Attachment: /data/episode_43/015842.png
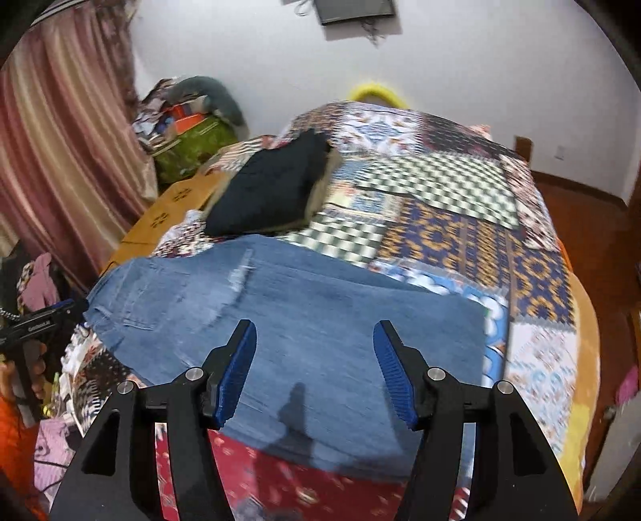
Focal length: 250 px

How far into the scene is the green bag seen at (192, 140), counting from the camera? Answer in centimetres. 126.4 cm
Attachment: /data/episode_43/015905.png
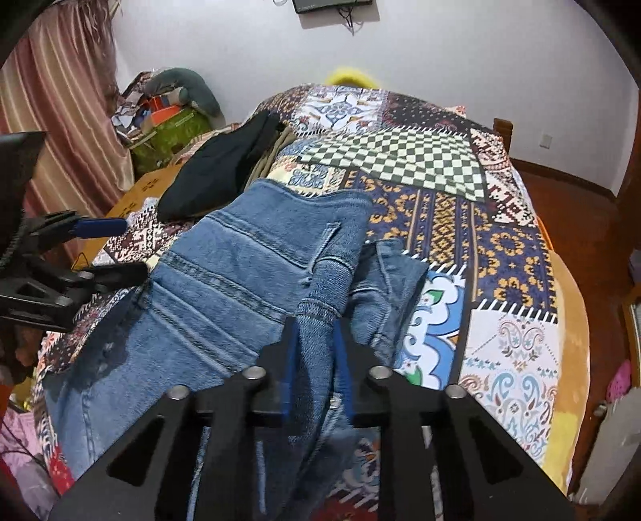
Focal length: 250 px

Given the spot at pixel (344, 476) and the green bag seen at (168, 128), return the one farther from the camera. the green bag seen at (168, 128)
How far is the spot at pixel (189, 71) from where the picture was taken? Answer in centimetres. 106.7 cm
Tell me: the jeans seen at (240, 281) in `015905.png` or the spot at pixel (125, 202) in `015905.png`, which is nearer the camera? the jeans seen at (240, 281) in `015905.png`
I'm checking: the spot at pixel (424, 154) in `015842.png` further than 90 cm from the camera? nope
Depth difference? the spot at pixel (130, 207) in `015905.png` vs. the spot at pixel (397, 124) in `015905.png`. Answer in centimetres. 24.1 cm
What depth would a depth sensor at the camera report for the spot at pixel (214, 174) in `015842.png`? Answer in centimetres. 81.8 cm
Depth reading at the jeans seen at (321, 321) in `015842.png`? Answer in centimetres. 22.0 cm
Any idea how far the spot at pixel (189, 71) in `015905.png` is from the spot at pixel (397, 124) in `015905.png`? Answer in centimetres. 152.4 cm
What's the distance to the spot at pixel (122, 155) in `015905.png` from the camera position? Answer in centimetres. 121.0 cm
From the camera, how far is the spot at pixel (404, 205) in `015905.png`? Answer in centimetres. 27.5 cm
